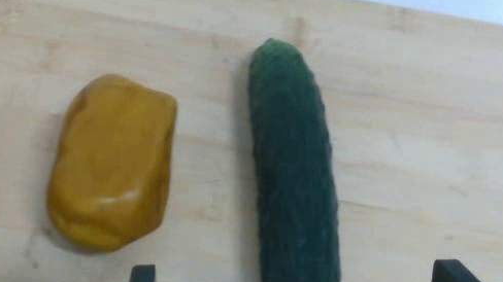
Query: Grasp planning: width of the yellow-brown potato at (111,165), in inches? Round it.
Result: 2 inches
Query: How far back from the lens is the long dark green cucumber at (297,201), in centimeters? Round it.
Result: 30 centimeters
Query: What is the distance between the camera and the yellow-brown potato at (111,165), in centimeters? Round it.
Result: 28 centimeters
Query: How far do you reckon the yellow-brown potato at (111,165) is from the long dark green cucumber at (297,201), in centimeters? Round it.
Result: 9 centimeters
